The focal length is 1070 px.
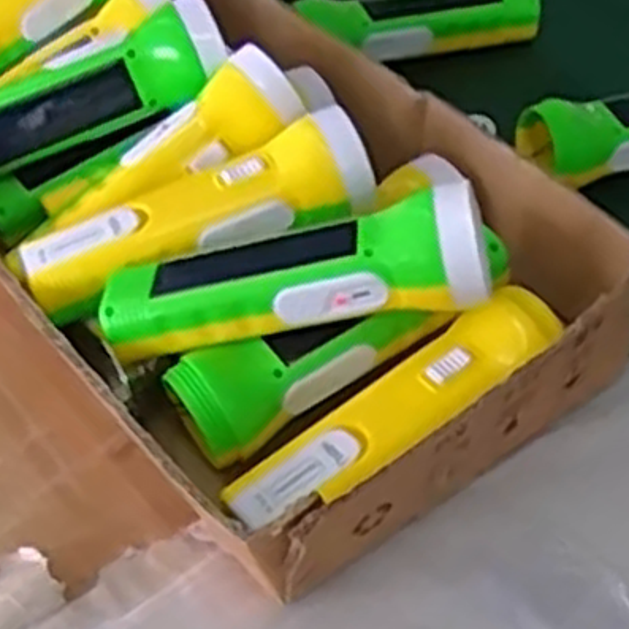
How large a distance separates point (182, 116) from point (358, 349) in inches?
6.50

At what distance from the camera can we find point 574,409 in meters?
0.486

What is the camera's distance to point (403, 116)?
563 millimetres

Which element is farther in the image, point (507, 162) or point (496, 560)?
point (507, 162)

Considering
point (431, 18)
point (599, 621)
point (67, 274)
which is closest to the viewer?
point (599, 621)

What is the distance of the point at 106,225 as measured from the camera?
0.497 metres

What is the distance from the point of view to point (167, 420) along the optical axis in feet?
1.601

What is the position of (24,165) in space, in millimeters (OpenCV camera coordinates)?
(-154, -78, 577)

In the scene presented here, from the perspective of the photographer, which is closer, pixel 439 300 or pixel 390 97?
pixel 439 300

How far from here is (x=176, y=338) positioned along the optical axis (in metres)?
0.461

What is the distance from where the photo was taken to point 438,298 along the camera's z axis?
43.5 centimetres

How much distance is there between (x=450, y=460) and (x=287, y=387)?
7.8cm

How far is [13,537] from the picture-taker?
0.470m

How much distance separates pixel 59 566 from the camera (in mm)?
450

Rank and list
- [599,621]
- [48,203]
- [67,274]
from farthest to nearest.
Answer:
[48,203] → [67,274] → [599,621]

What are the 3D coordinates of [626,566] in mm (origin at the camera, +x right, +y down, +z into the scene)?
(129, 104, 433)

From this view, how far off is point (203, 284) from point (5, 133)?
18.1cm

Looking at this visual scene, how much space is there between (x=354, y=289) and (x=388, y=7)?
32.0 centimetres

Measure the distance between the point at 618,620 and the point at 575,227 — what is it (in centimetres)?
17.9

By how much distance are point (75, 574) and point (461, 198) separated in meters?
0.225

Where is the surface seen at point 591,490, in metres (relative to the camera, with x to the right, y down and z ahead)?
(0.121, 0.076, 0.458)

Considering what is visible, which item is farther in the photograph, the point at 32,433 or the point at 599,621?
the point at 32,433

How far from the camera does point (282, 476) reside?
428 mm
